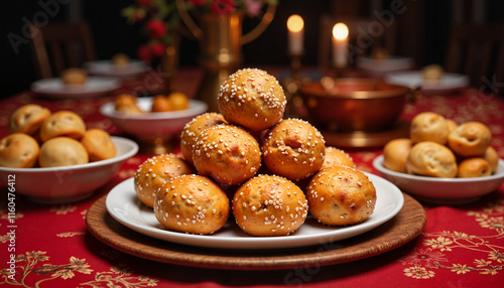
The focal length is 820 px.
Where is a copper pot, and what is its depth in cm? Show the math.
Location: (355, 104)
Endpoints: (303, 102), (403, 106)
Span in pixels = √((403 - 303)² + (106 - 102)²) = 100 px
Actual span ≈ 13.6 cm
Depth = focal length · actual span / span in pixels = 820 · 13.6 / 100 = 111.5 cm
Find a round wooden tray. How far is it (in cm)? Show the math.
Location: (258, 258)
Endpoints: (101, 240), (418, 234)
Span in pixels = √((418 - 101)² + (240 - 234)²) = 317 px
Actual span ≈ 28.8 cm
Depth = focal length · actual span / span in pixels = 820 · 28.8 / 317 = 74.5 cm
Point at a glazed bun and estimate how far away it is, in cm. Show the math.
Location: (192, 205)
Endpoints: (154, 201), (229, 209)
Span in pixels = √((229 - 154)² + (209 - 201)²) = 75 px
Actual span ≈ 6.9 cm
Depth = focal length · actual span / span in pixels = 820 · 6.9 / 75 = 75.4 cm
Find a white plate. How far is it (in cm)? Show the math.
Location: (241, 240)
Endpoints: (114, 218), (398, 211)
Span in pixels = √((398 - 114)² + (218 - 211)²) = 284 px
Actual span ≈ 27.2 cm
Depth = focal length · actual span / span in pixels = 820 · 27.2 / 284 = 78.5 cm
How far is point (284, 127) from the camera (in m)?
0.81
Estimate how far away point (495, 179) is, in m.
0.89
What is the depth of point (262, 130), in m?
0.82
